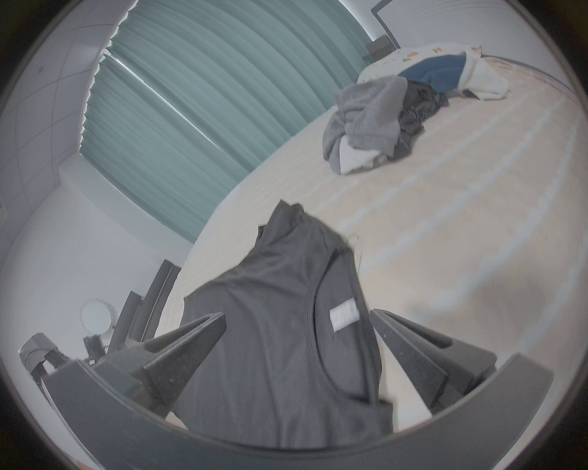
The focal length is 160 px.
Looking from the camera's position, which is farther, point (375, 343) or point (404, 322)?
point (375, 343)

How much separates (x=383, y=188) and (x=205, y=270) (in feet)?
2.07

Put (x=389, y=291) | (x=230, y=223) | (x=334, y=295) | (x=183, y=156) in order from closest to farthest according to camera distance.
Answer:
1. (x=389, y=291)
2. (x=334, y=295)
3. (x=230, y=223)
4. (x=183, y=156)

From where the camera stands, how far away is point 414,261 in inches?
5.59

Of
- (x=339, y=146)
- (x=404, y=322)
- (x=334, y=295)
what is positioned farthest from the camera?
(x=339, y=146)

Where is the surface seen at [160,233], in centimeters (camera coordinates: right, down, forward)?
(-202.1, -2.7, 197.5)

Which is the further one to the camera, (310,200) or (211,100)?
(211,100)

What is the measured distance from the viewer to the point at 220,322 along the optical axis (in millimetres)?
84

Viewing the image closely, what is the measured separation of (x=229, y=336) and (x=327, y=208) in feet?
1.00

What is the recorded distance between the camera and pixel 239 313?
27.4 centimetres

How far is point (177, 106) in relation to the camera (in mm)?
1015

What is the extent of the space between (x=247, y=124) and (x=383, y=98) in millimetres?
1380

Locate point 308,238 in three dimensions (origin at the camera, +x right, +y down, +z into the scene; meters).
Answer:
(0.025, 0.006, 0.256)

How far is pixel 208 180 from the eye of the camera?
1.60 m

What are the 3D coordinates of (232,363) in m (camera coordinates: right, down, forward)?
(-0.102, 0.216, 0.212)

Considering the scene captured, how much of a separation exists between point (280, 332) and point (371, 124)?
342mm

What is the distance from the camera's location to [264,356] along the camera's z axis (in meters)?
0.19

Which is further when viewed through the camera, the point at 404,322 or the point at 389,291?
the point at 389,291

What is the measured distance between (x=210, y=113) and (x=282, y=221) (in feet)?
4.98

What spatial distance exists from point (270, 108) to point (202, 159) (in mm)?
859

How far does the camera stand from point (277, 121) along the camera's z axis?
120.1 centimetres

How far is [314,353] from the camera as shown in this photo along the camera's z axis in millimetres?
150

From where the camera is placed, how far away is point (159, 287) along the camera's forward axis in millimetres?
1699
